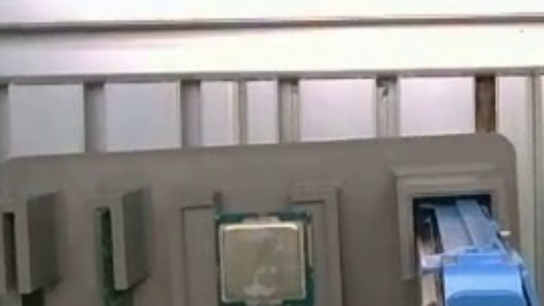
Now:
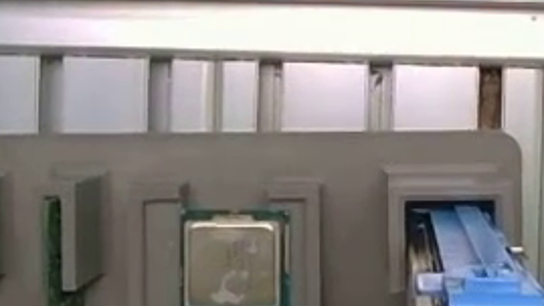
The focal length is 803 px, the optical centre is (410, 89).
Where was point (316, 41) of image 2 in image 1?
[328, 60]
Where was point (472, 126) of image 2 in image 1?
[470, 130]
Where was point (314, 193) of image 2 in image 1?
[332, 195]
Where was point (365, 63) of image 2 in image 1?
[372, 78]
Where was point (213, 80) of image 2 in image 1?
[238, 98]
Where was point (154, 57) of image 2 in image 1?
[184, 80]
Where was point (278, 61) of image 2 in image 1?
[294, 79]
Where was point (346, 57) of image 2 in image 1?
[356, 73]
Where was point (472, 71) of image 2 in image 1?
[468, 81]
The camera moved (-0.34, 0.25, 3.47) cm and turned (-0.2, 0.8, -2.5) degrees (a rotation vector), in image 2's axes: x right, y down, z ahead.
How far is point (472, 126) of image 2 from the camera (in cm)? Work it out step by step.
In image 1: (470, 130)
Lens distortion: small
Corrected for the turn = (470, 130) rotated by (0.2, -0.8, 2.5) degrees = (457, 129)
Disparity in x = 457 - 472 = -15 px
Pixels from centre = 457 - 410 = 47 px
Depth = (focal length · move right - pixels from centre · move ahead) / disparity = (803 · (-0.34) - 47 · 3.47) / (-15) = (-273.02 - 163.09) / (-15) = -436.11 / (-15) = 29.1 cm
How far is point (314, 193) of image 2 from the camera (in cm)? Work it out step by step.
In image 1: (332, 195)
Lens distortion: small
Corrected for the turn = (332, 195) rotated by (0.2, -0.8, 2.5) degrees = (316, 189)
Disparity in y = 189 - 193 = -4 px, too small to triangulate
Depth ≈ 27.3 cm
